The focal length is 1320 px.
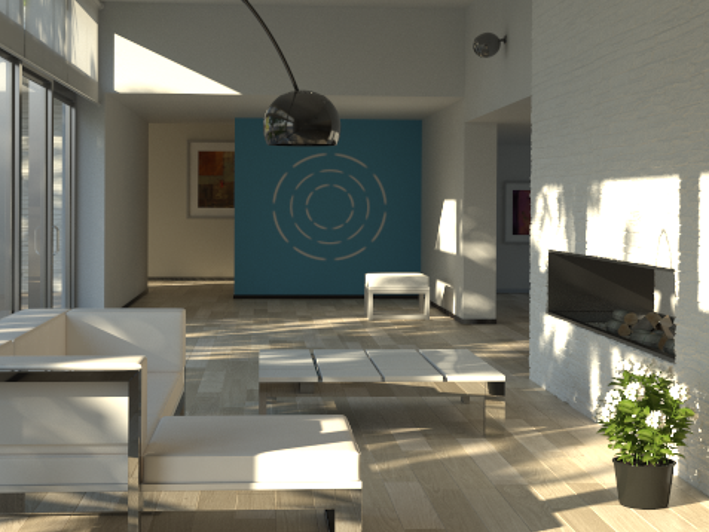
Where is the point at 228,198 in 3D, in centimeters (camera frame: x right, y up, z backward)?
(-190, 102, -1979)

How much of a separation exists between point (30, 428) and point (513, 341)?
7.51 m

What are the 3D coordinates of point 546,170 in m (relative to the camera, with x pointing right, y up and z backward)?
(1.20, 0.60, -8.25)

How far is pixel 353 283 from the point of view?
1612 cm

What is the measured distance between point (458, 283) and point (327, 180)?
11.5ft

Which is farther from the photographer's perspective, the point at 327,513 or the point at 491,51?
the point at 491,51

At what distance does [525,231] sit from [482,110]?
588 centimetres

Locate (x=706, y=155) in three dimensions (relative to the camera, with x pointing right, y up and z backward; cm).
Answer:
(141, 45, -526)

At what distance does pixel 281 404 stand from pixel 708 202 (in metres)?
3.17

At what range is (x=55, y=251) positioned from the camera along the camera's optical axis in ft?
34.4

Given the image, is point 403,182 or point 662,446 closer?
point 662,446

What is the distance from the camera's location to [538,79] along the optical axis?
27.7ft

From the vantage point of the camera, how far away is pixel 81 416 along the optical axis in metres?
4.11

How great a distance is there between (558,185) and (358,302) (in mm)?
7832

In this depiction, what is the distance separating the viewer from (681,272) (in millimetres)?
5576

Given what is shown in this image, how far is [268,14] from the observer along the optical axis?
12.5 m

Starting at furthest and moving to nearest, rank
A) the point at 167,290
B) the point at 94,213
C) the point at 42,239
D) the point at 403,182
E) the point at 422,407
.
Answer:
the point at 167,290 > the point at 403,182 > the point at 94,213 > the point at 42,239 > the point at 422,407

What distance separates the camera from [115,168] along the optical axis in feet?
43.8

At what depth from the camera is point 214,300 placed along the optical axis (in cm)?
1572

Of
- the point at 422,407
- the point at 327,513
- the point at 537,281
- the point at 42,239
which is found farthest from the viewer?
the point at 42,239

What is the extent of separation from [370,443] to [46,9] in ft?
15.2

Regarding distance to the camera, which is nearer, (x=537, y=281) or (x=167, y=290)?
(x=537, y=281)

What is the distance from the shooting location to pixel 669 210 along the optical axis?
573 cm
